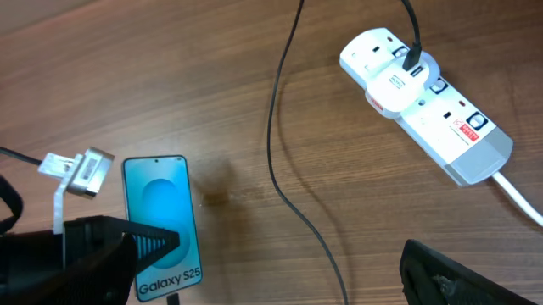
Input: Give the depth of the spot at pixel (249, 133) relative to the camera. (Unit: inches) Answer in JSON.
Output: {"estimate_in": 14.6}
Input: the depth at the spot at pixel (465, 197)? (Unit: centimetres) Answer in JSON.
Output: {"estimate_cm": 29.3}
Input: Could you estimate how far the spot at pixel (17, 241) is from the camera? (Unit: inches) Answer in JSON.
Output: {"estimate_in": 8.2}
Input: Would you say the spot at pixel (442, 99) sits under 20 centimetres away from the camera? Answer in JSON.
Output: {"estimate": false}
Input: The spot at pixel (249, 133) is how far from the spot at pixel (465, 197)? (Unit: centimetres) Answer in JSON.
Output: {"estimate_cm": 26.1}
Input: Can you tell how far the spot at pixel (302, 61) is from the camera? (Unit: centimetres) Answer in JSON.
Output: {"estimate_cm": 37.0}
